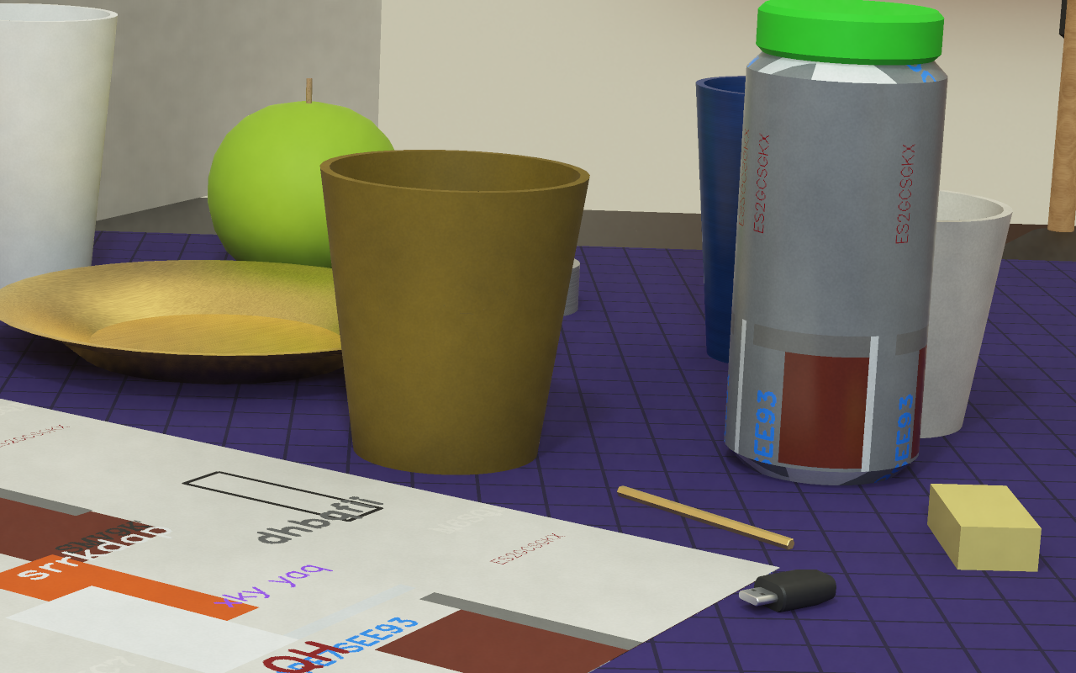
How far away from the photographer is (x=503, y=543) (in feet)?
2.351

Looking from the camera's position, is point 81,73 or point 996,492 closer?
point 996,492

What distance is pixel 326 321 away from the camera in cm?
96.5

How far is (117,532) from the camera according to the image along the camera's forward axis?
711 millimetres

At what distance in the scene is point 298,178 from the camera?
1.014m

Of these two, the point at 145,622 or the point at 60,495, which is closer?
the point at 145,622

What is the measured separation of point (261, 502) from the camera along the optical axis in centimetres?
74.5

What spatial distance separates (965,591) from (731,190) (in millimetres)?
272

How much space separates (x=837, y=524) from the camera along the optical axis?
749 mm

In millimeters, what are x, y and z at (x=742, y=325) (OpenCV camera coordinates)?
(64, -4, 793)

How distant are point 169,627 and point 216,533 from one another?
80 millimetres

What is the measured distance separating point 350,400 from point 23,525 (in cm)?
12.6

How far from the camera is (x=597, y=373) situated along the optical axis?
92.4 centimetres

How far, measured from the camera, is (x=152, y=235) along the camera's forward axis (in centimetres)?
115.3

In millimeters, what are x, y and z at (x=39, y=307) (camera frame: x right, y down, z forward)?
(-185, -11, 935)

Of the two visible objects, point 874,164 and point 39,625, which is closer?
point 39,625

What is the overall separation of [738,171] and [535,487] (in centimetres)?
19.9
